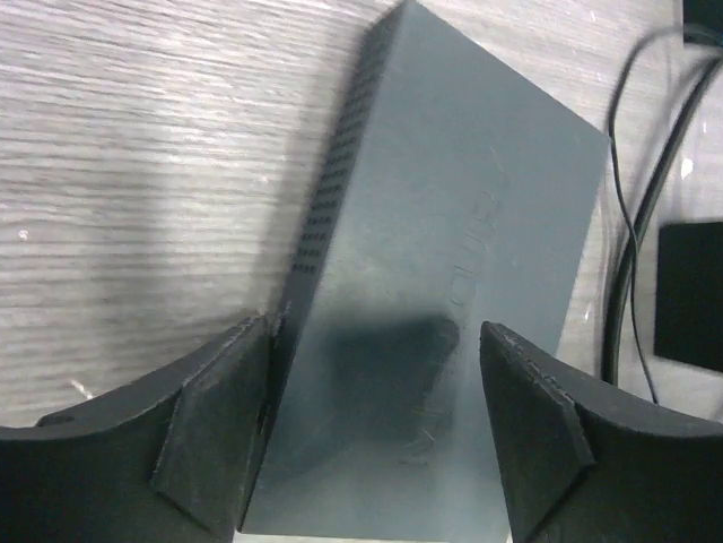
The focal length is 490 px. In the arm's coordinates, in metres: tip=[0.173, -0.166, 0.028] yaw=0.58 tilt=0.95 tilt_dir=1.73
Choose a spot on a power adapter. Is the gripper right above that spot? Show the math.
Power adapter: at (722, 257)
Where the gripper would land: (373, 333)
Offset right in the image ≈ 0.172 m
Offset up in the image ≈ 0.023 m
Image right, in the arm's axes = (cos(yaw), sin(yaw)) = (cos(0.58), sin(0.58)) = (0.836, 0.548)
Image up, in the arm's axes = (-sin(yaw), cos(yaw)) = (-0.548, 0.836)
Move = offset right × image right + offset up × image up = 0.172 × (0.836, 0.548) + 0.023 × (-0.548, 0.836) = (0.131, 0.113) m
New position = tip + move = (0.173, -0.166) + (0.131, 0.113) = (0.304, -0.053) m
Length of the move = √(0.131² + 0.113²) = 0.173 m
Lined up (within 0.02 m)? 0.173 ≥ 0.02, so no
